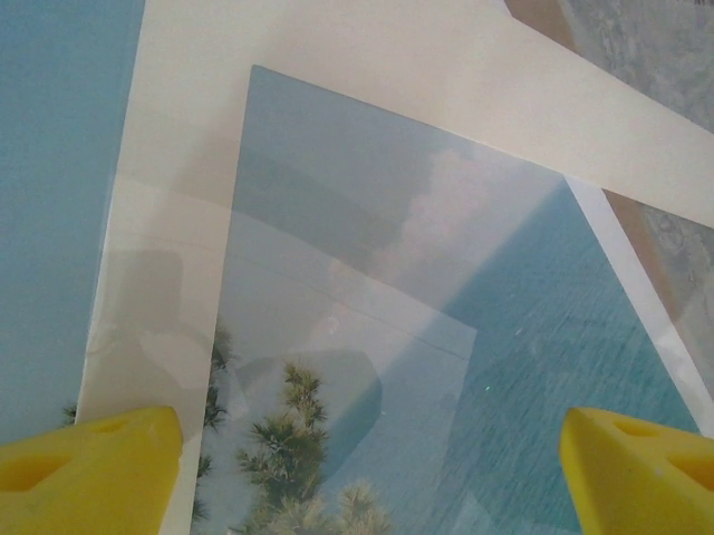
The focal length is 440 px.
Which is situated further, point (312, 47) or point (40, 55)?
point (312, 47)

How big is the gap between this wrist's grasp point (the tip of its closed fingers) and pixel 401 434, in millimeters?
31

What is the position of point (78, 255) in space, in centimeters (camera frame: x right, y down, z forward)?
(-5.8, -0.3, 8.8)

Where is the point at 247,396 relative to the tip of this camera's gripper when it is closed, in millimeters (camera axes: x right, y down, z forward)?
(-28, -5, 9)

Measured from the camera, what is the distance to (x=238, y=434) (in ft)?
0.329

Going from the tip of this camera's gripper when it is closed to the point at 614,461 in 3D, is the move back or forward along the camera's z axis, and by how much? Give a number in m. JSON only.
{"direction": "back", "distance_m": 0.019}

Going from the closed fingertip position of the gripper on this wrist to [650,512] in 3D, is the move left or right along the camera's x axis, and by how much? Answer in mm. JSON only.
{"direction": "right", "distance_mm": 42}

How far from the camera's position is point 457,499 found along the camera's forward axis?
12.9cm

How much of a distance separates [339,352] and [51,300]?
0.211 ft

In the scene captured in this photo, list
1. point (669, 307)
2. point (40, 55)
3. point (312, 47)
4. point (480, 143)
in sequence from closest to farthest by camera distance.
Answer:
point (40, 55), point (312, 47), point (480, 143), point (669, 307)

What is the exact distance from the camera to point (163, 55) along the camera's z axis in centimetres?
9.8

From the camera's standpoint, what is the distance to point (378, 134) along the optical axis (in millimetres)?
124

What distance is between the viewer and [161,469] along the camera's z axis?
0.284ft

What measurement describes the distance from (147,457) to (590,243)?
0.160 metres

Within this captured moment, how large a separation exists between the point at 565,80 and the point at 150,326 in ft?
0.550

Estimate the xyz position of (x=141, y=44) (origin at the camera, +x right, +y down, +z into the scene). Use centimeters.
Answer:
(-4.9, -5.0, 9.7)

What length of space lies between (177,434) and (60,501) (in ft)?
0.113

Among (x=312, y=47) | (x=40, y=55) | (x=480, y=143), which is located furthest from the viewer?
(x=480, y=143)

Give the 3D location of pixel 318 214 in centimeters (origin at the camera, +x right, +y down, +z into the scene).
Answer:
(-1.1, -1.4, 11.4)

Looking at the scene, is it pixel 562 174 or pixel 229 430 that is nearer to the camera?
pixel 229 430

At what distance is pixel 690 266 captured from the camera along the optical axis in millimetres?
204

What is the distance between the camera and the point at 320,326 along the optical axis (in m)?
0.112

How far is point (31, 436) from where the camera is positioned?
0.247 ft

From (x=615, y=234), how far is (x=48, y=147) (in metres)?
0.188

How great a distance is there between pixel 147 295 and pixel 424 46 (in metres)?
0.107

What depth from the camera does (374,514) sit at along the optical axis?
0.116m

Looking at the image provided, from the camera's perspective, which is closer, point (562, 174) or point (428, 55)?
point (428, 55)
